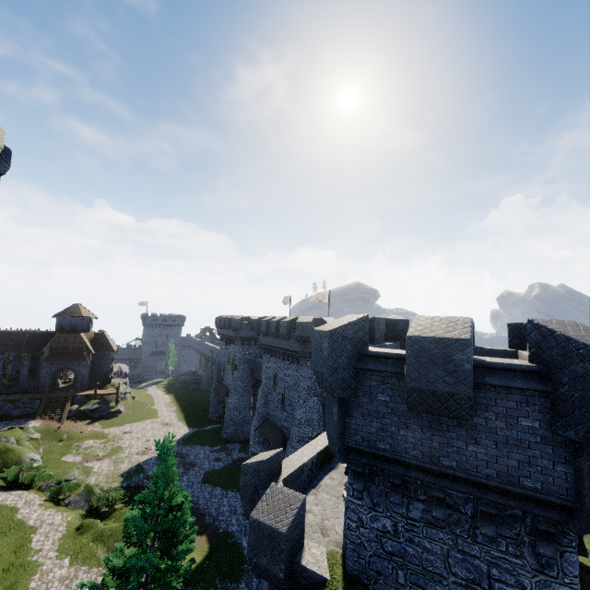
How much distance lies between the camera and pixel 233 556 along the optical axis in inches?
836

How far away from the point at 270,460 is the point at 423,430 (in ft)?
24.4

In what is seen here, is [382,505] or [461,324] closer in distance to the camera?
[461,324]

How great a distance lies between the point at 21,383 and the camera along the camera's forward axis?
46.0 m

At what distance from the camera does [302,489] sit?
44.4 feet

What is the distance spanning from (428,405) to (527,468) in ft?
7.00

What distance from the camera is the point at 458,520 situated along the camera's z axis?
7.01 meters

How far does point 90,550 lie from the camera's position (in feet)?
59.8

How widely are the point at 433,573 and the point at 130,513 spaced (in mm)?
11962

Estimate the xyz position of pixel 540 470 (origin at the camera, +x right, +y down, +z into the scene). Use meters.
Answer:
(4.97, 3.55, 5.97)

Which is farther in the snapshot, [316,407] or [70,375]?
[70,375]

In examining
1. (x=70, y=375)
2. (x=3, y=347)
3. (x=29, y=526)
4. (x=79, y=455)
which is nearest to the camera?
(x=29, y=526)

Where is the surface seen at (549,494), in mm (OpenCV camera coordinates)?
(5066, 3967, 5863)

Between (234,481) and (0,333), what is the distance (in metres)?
44.9

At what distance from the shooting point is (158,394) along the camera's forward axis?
205 ft

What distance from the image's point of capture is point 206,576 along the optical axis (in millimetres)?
18938

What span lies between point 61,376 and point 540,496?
70.2 meters

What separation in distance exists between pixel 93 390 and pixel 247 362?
26.3 m

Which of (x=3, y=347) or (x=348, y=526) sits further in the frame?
(x=3, y=347)

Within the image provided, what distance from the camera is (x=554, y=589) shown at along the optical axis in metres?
6.05

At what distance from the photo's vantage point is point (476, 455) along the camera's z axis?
6551 mm

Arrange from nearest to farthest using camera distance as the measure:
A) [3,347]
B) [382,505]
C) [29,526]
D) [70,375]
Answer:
1. [382,505]
2. [29,526]
3. [3,347]
4. [70,375]

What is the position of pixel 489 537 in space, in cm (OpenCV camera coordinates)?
(439, 550, 668)
